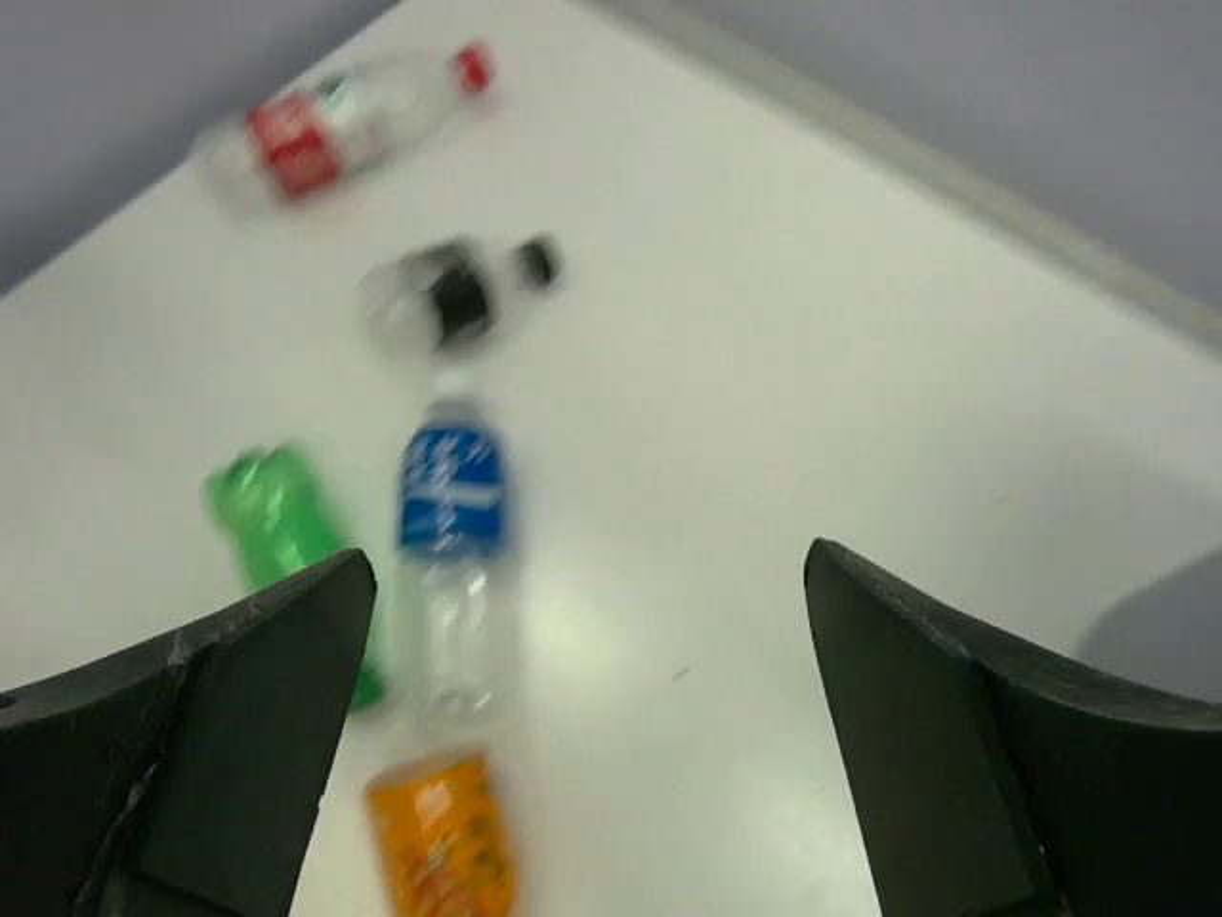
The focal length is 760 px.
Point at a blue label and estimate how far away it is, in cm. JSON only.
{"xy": [451, 495], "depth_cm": 43.8}
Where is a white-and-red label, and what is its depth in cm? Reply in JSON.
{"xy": [291, 134], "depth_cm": 54.9}
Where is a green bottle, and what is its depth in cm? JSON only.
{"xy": [264, 497], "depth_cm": 43.9}
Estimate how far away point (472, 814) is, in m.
0.374
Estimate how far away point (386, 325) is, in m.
0.548
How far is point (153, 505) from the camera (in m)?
0.489
